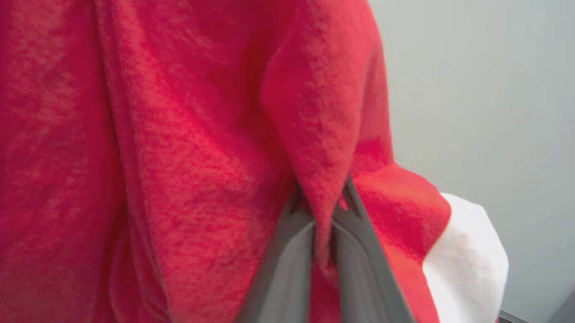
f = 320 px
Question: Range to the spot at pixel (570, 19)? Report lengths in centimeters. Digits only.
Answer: 41.9

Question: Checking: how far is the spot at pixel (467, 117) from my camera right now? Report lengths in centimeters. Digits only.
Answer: 54.6

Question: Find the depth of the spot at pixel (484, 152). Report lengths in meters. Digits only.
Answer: 0.549

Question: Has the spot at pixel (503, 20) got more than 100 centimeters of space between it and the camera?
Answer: no

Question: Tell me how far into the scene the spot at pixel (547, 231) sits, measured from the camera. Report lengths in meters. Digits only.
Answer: 0.531

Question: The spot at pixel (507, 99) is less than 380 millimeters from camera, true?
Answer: no

